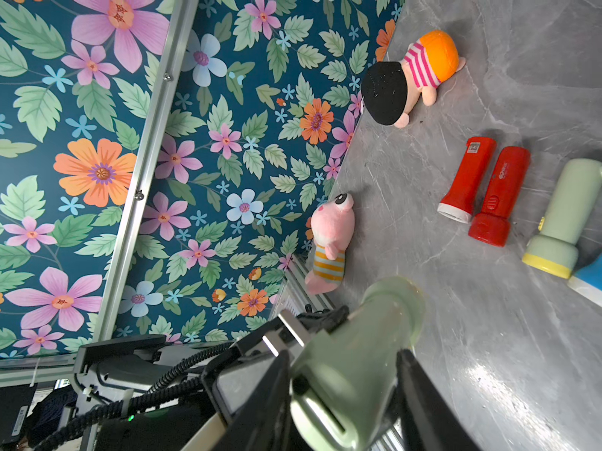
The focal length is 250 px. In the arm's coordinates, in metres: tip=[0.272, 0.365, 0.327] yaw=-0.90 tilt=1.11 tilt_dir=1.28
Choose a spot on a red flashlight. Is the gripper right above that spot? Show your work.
Red flashlight: at (491, 224)
Where the gripper would land: (379, 358)
Offset right in the picture: about -0.022 m (measured in the arm's xy plane; from this camera angle, the point appears right of the landing spot)
Offset up in the picture: about 0.121 m
Picture right, in the arm's axes = (cos(yaw), sin(yaw)) = (cos(-0.90), sin(-0.90)) = (0.622, -0.783)
Picture up, in the arm's axes = (-sin(yaw), cos(yaw)) = (0.783, 0.622)
Move = offset right * picture right + offset up * picture up = -0.022 * (0.622, -0.783) + 0.121 * (0.783, 0.622) = (0.081, 0.092) m
Goal = tip + move = (0.272, 0.365) + (0.081, 0.092) = (0.353, 0.457) m
Length of the move = sqrt(0.081^2 + 0.092^2) = 0.123 m
Lined up (within 0.02 m)? 0.123 >= 0.02, so no
